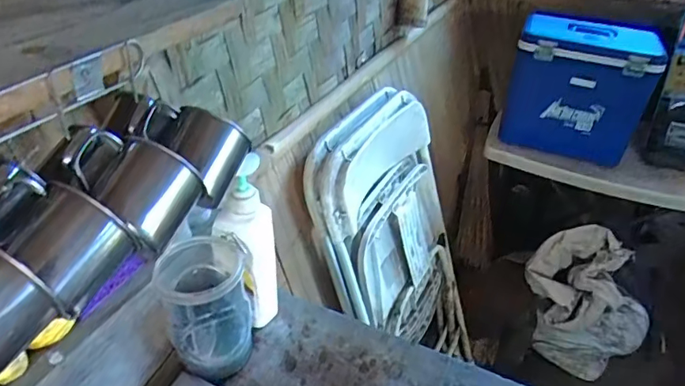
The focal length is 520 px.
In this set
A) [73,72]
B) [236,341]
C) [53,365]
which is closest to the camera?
[73,72]

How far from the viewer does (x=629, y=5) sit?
5.130 ft

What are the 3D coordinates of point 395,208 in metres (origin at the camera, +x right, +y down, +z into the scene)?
(0.112, 0.032, 1.092)

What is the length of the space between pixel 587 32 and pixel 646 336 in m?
0.956

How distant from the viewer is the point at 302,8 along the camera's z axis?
3.215ft

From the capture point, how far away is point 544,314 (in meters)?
1.596

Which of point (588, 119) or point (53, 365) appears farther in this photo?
point (588, 119)

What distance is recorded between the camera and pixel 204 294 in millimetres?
547

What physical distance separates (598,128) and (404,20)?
0.633 meters

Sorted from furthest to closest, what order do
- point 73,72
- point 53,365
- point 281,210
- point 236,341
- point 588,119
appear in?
point 588,119
point 281,210
point 236,341
point 53,365
point 73,72

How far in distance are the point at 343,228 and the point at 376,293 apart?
20.2 centimetres

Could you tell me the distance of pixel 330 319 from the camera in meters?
0.709

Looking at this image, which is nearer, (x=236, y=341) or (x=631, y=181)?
(x=236, y=341)

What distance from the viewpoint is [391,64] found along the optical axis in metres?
1.297

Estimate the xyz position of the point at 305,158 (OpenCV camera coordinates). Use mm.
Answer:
(-69, -65, 984)

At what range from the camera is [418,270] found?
119.7cm

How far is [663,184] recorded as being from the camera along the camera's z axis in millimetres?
1445

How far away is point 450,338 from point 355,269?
0.656m

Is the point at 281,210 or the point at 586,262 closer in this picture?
the point at 281,210

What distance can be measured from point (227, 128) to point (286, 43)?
580 millimetres

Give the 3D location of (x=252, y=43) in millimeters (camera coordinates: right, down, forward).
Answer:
(-149, -249, 866)

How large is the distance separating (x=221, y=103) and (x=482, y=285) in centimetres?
103.7

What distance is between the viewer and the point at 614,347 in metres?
1.631
